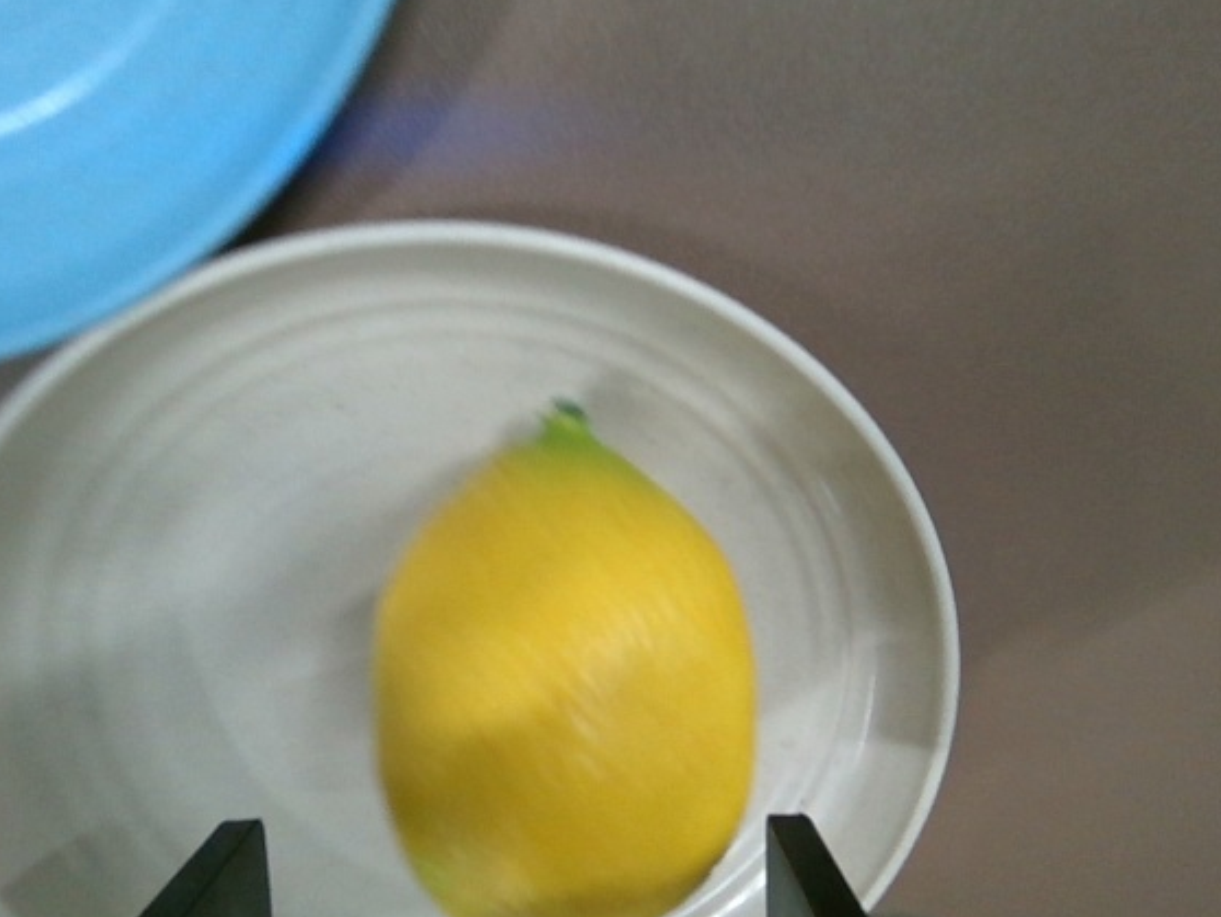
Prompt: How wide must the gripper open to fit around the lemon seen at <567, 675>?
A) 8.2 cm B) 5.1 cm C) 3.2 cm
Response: A

